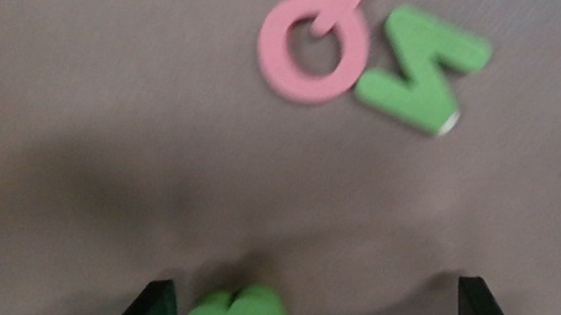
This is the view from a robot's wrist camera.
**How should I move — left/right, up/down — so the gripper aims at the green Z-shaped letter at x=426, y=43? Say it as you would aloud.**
One inch to the right, then three inches up

